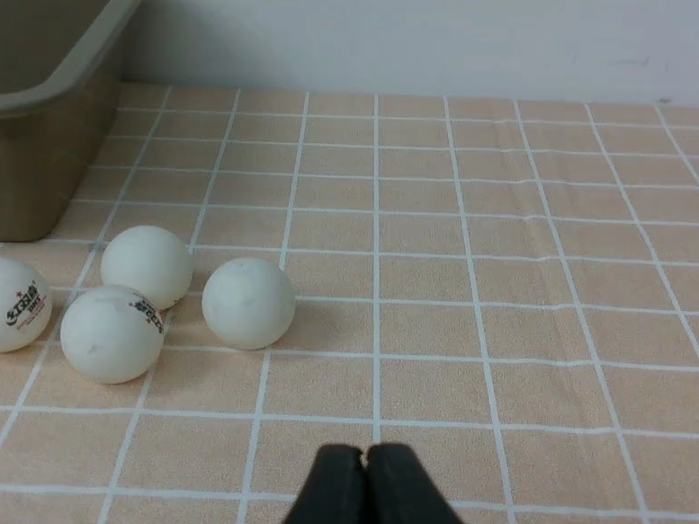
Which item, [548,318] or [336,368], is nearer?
[336,368]

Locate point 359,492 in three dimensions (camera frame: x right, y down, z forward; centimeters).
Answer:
(0.1, 2.8, 9.8)

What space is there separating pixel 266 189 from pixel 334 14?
153 millimetres

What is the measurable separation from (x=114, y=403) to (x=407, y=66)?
13.30 inches

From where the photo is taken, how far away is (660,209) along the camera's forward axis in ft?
1.522

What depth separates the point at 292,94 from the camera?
578mm

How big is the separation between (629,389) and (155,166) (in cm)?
29.7

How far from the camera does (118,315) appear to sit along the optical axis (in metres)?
0.317

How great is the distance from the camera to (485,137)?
532 mm

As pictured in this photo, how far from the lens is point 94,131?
48.1 cm

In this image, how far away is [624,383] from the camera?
1.143ft

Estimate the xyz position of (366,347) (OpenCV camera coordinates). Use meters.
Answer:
(0.008, 0.038, 0.363)

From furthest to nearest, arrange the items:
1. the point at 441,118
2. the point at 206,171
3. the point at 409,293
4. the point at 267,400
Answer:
the point at 441,118, the point at 206,171, the point at 409,293, the point at 267,400

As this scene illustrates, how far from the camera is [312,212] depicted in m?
0.453

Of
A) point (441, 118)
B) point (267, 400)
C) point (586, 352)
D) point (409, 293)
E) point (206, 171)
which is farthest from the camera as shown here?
point (441, 118)

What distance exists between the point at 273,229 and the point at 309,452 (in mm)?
158

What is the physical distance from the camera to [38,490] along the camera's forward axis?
29.3cm

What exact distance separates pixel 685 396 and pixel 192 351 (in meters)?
0.211

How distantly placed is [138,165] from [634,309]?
291 millimetres

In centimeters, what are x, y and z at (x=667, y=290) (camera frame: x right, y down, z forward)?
(15.5, 1.4, 40.3)

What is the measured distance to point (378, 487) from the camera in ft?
0.323

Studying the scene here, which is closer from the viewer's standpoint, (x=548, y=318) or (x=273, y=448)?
(x=273, y=448)

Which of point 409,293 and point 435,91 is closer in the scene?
point 409,293
